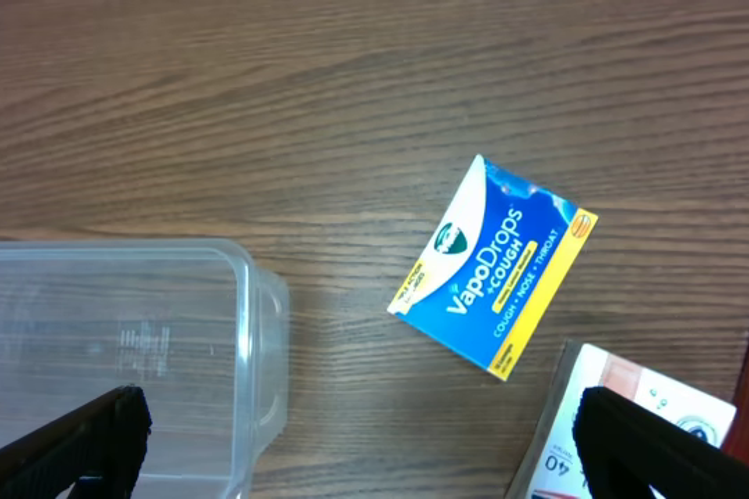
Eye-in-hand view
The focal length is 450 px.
The fingertips would come level with the container at (61, 320) after a forward move of 0.214 meters.
The horizontal offset in the image from the tool tip to the container at (61, 320) is 0.226 meters to the left.
